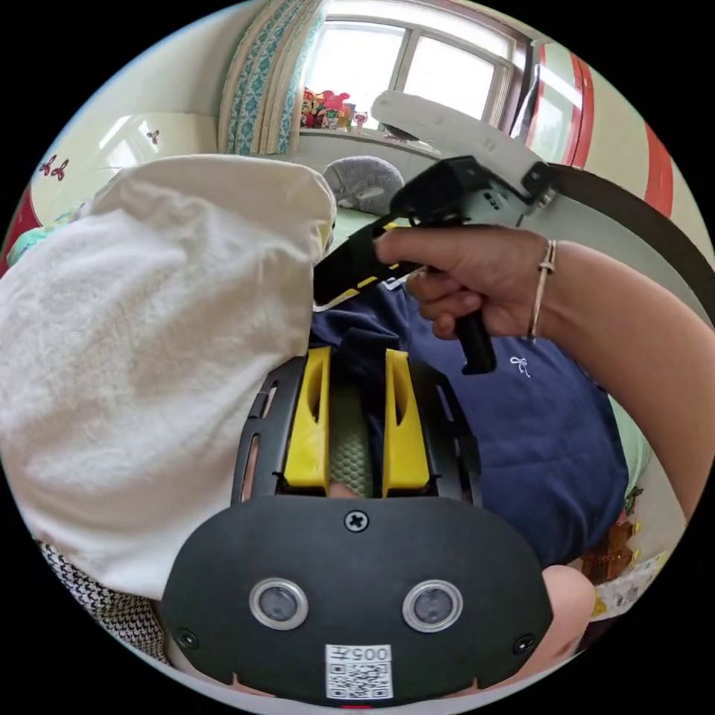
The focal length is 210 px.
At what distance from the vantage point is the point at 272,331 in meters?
0.150

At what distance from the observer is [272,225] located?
0.148 meters

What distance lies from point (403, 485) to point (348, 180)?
4.549 ft

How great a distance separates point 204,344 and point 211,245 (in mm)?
77

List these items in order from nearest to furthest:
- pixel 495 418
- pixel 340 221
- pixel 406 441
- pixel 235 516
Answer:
1. pixel 235 516
2. pixel 406 441
3. pixel 495 418
4. pixel 340 221

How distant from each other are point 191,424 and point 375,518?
0.118m

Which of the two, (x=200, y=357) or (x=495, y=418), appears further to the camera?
(x=495, y=418)

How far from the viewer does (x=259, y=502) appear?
4.7 centimetres

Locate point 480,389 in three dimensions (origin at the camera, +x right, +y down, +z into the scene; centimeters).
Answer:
(18.5, 4.3, 29.5)

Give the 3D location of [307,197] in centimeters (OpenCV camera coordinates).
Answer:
(-4.9, -15.1, 15.4)

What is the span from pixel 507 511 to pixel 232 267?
0.375m

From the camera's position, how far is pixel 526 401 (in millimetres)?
291

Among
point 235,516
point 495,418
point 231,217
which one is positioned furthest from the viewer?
point 495,418

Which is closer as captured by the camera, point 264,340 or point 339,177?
point 264,340

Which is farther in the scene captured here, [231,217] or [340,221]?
[340,221]

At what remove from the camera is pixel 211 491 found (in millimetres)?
94

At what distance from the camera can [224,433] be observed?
0.110 metres

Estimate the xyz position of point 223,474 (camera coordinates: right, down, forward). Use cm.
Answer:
(-8.6, 7.1, 10.2)

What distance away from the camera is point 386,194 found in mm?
953

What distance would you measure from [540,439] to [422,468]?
33.2 centimetres

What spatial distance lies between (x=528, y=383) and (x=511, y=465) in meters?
0.175

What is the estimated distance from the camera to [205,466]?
3.75 inches

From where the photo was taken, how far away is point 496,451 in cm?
23.2
